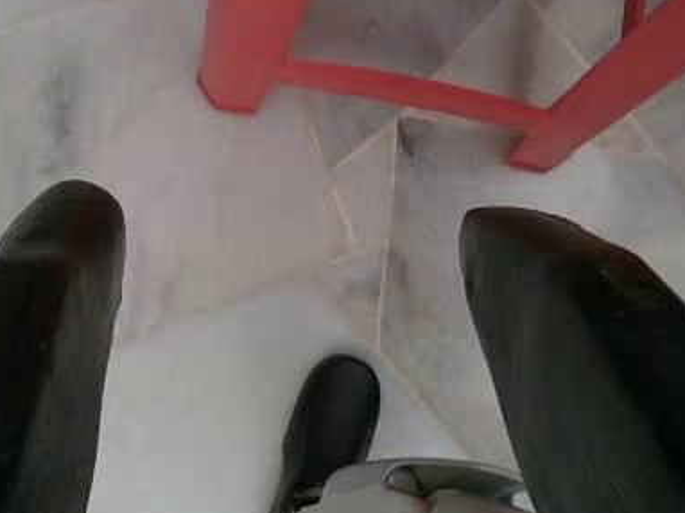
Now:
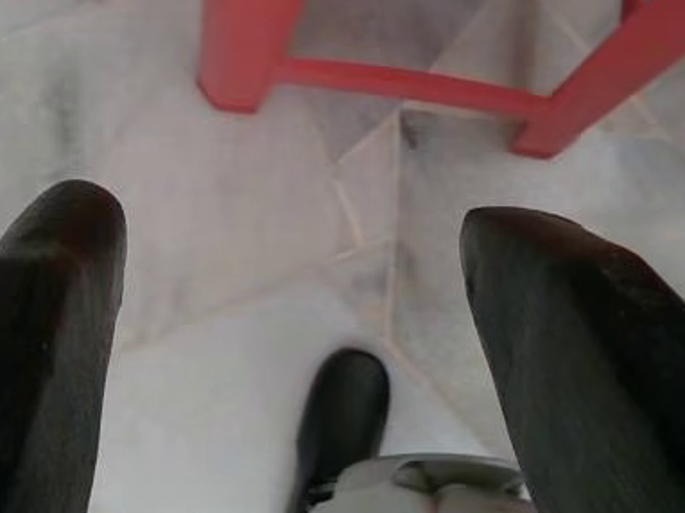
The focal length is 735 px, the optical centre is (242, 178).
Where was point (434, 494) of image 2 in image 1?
[426, 498]
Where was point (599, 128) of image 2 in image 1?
[596, 144]
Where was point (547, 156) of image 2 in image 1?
[543, 170]
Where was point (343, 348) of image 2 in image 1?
[333, 355]
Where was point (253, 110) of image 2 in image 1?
[253, 111]
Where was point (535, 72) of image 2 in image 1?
[534, 86]
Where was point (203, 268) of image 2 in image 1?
[195, 267]
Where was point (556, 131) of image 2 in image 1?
[554, 145]
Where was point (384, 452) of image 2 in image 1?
[373, 457]
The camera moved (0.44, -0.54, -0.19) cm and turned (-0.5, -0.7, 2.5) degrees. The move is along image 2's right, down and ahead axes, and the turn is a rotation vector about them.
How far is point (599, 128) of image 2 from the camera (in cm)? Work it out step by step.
In image 1: (596, 144)
Lens distortion: small
Corrected for the turn = (596, 144) rotated by (0.5, 0.7, -2.5) degrees = (605, 122)
Shift in x = 605 - 599 = 6 px, too small to triangulate
Depth by eye ≈ 66.5 cm
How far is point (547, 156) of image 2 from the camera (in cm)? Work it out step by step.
In image 1: (543, 170)
Lens distortion: small
Corrected for the turn = (543, 170) rotated by (0.5, 0.7, -2.5) degrees = (553, 150)
Shift in x = 553 - 547 = 6 px, too small to triangulate
Depth by eye ≈ 65.3 cm
